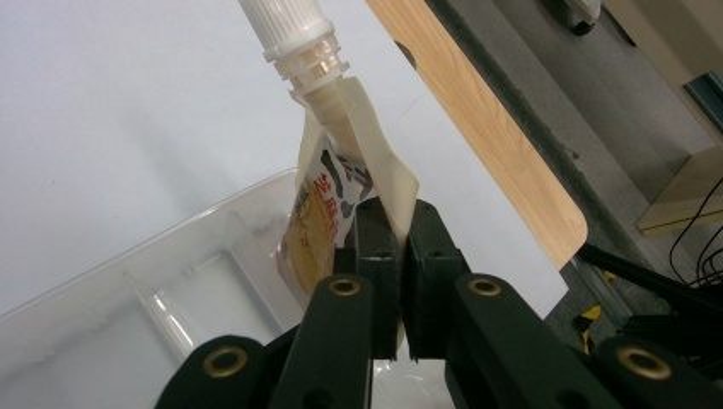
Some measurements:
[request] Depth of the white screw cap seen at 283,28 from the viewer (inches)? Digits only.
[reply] 3.2
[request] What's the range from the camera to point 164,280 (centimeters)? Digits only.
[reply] 20.9
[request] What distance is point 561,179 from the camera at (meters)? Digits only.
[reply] 1.234
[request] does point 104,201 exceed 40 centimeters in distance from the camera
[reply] No
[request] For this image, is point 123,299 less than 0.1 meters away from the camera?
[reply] No
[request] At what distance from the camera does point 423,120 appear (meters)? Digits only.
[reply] 0.311
